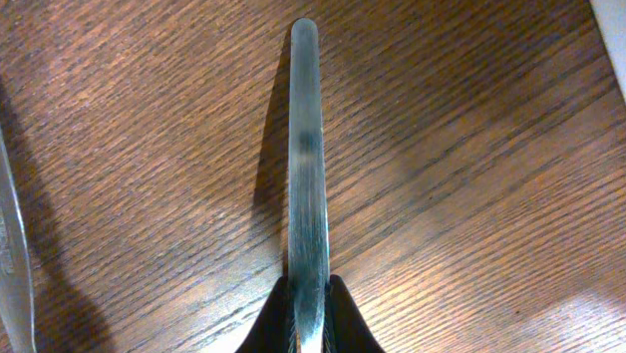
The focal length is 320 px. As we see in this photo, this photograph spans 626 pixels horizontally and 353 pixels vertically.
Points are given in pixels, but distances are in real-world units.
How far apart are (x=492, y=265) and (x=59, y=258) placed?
13.3cm

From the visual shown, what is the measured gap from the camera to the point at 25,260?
0.316ft

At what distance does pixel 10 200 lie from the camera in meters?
0.09

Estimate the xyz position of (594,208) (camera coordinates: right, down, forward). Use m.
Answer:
(0.084, 0.010, 0.095)

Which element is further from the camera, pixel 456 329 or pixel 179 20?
pixel 456 329

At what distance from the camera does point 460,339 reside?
0.349ft

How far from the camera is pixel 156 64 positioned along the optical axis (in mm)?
83

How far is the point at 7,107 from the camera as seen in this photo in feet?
0.28

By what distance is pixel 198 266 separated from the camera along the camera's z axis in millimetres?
98

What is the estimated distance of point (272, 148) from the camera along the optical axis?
0.292ft

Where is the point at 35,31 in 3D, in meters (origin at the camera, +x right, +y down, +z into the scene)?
(-0.070, -0.036, 0.081)

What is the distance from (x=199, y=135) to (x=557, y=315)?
0.413 feet

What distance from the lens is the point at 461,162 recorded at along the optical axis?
0.09 metres

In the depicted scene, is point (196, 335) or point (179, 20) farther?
point (196, 335)

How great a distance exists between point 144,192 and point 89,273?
0.109 feet

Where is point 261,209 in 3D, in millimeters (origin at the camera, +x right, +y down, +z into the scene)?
(-15, 10, 94)

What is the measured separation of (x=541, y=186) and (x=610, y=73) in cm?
3.4

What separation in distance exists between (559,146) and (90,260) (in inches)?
5.57

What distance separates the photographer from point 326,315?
0.07m

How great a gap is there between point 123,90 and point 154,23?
1.9 centimetres
